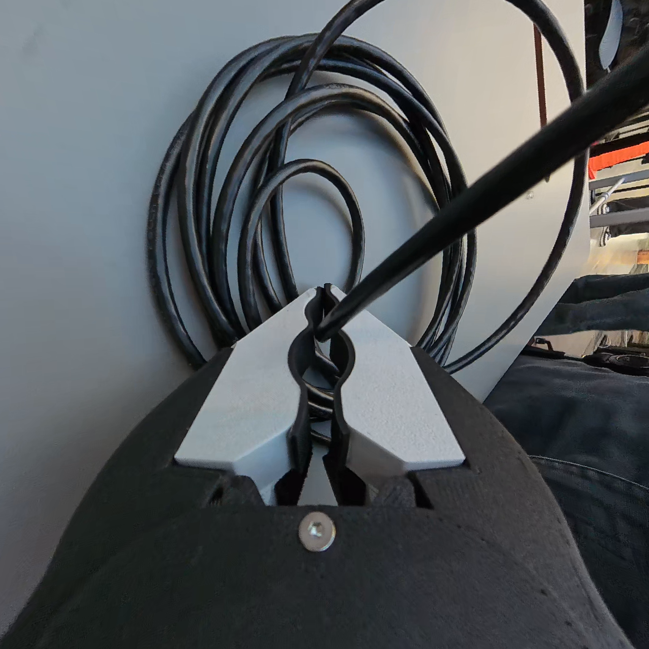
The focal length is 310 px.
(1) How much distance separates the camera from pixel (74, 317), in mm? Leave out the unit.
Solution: 98
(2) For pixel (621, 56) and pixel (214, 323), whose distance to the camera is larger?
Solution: pixel (621, 56)
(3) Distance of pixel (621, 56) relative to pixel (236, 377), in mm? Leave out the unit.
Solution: 2093
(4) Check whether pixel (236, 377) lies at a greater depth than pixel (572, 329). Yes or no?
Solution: no
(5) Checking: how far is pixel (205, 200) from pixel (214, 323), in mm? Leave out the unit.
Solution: 46
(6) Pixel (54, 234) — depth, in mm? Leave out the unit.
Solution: 93
